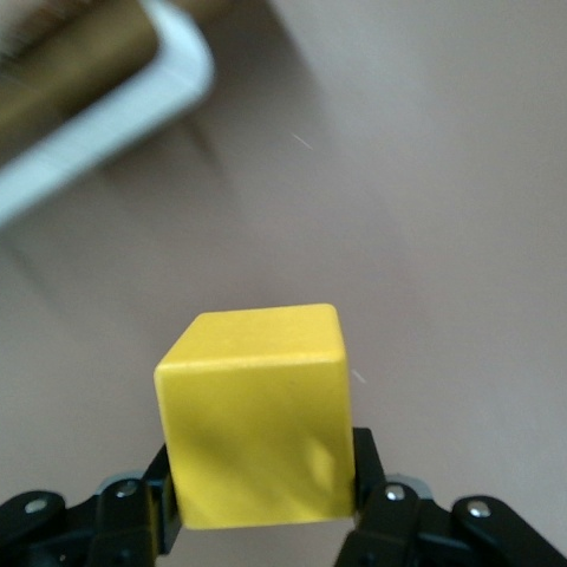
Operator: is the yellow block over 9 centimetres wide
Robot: no
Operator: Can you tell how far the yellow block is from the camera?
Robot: about 11.9 centimetres
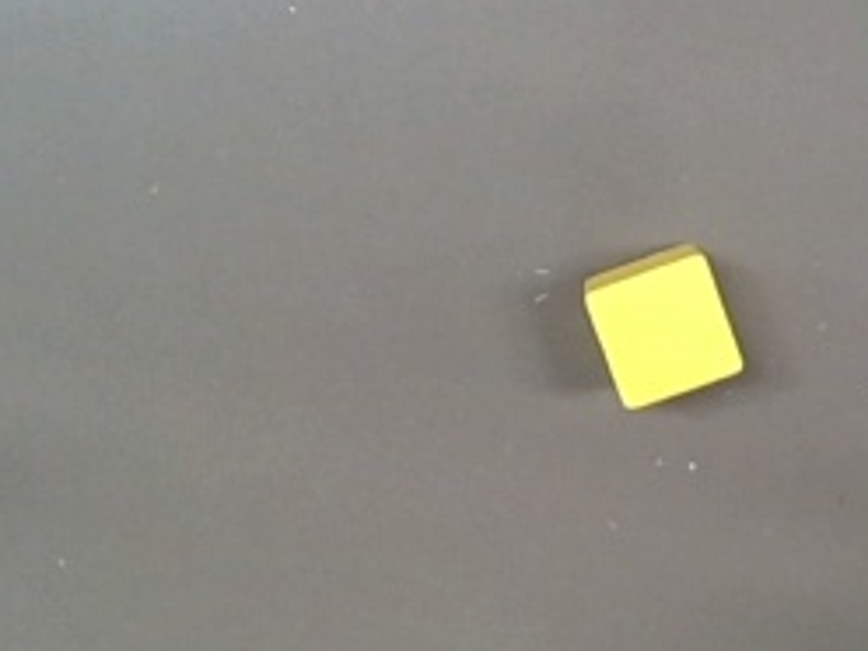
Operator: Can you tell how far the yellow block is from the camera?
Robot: about 52.4 centimetres
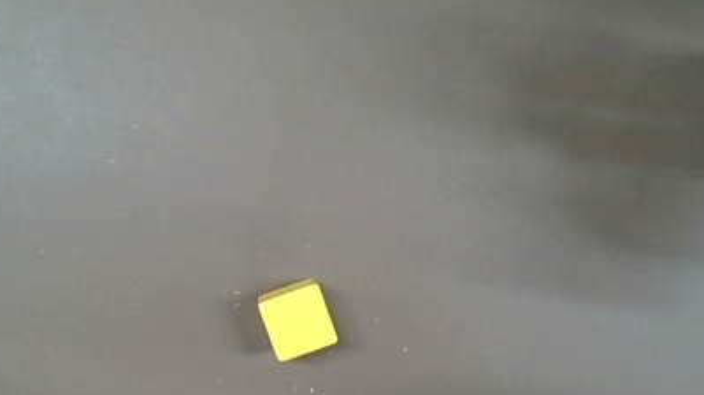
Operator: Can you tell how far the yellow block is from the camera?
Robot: about 52.4 centimetres
